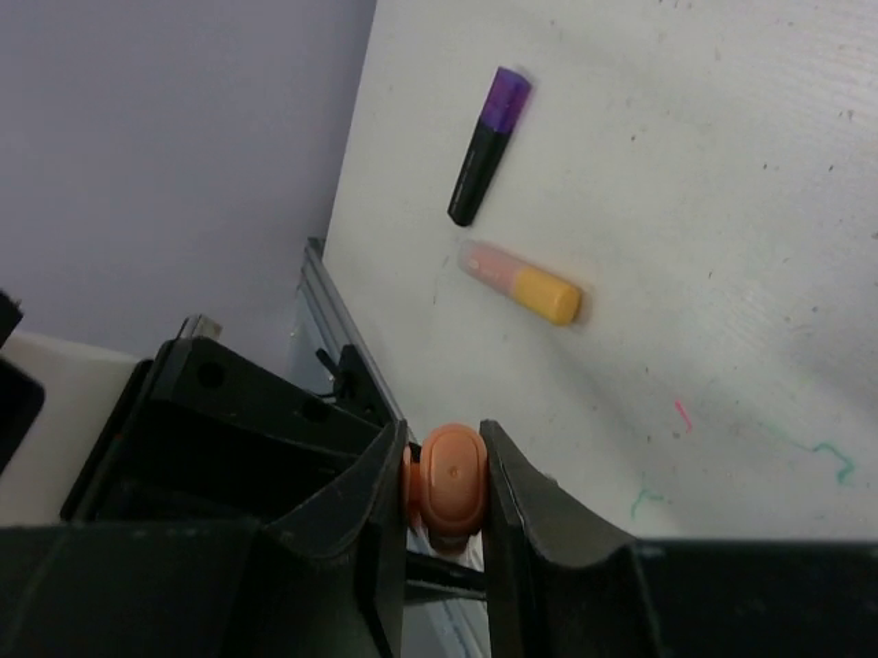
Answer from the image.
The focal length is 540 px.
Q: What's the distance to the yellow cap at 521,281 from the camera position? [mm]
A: 314 millimetres
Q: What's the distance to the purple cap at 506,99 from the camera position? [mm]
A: 328 millimetres
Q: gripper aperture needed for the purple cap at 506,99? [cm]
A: 2.4 centimetres
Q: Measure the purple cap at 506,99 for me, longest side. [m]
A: 0.034 metres
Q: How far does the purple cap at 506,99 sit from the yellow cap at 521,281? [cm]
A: 11.4 centimetres
